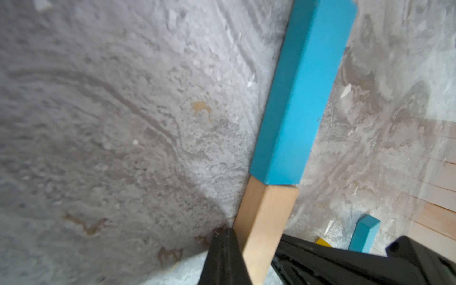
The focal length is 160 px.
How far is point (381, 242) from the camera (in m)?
0.312
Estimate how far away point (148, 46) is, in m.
0.055
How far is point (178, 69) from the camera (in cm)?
6.1
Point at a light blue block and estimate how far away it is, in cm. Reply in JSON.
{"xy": [322, 20], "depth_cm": 6.8}
